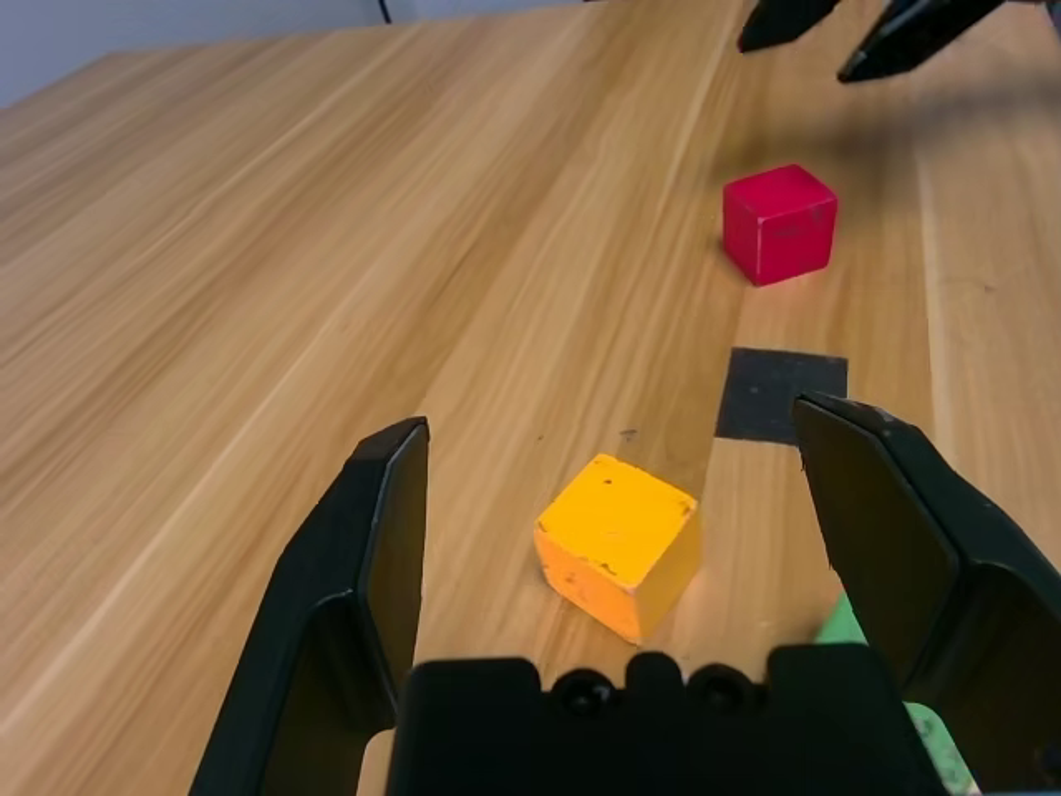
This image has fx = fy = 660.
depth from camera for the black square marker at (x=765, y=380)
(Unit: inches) The camera is 11.3 in from the black square marker at (x=765, y=380).
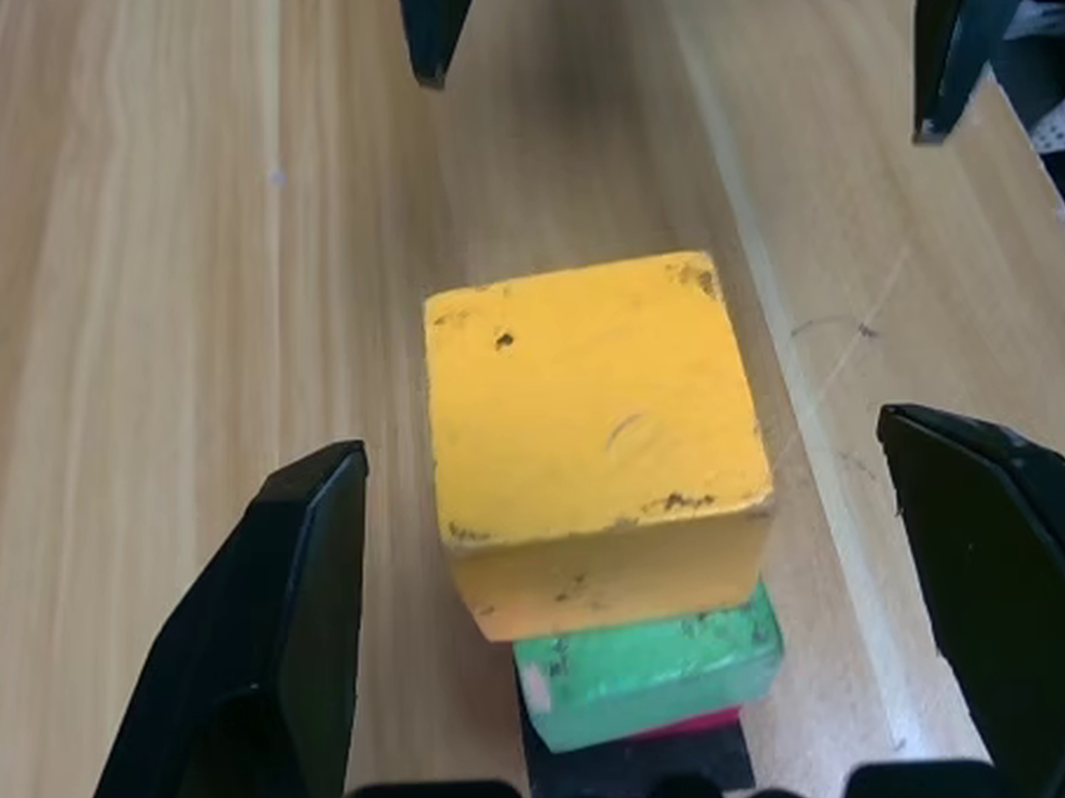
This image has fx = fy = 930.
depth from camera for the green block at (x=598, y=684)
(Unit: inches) The camera is 5.5 in from the green block at (x=598, y=684).
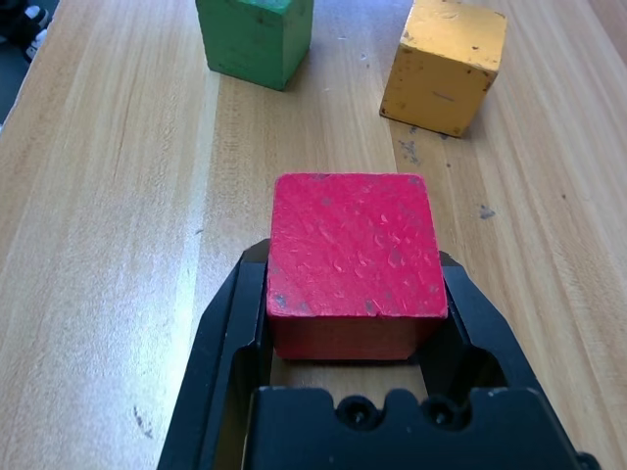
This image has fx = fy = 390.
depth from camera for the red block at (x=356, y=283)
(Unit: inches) The camera is 3.6 in from the red block at (x=356, y=283).
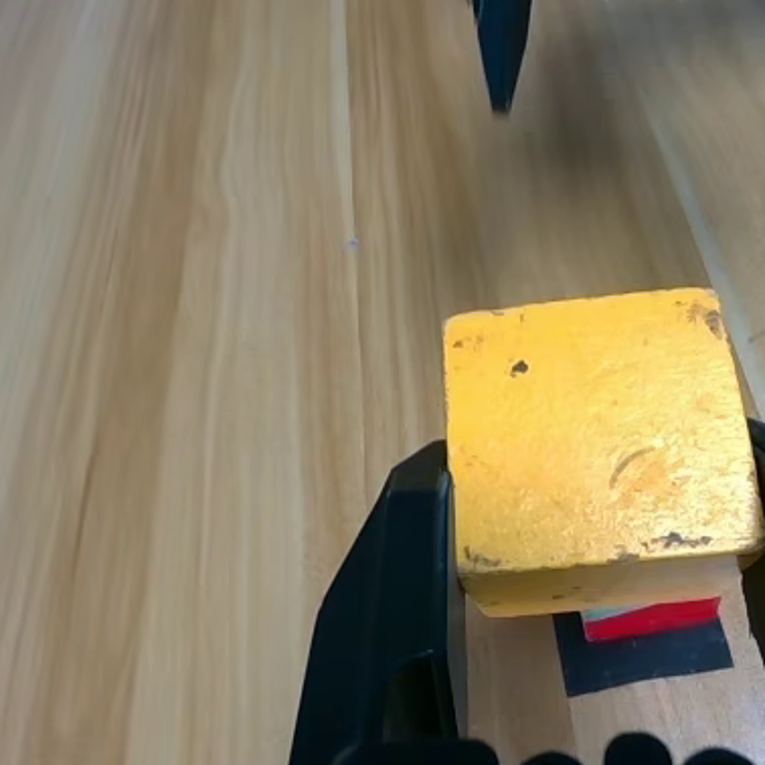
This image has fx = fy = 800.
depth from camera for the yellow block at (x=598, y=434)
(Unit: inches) The camera is 4.3 in from the yellow block at (x=598, y=434).
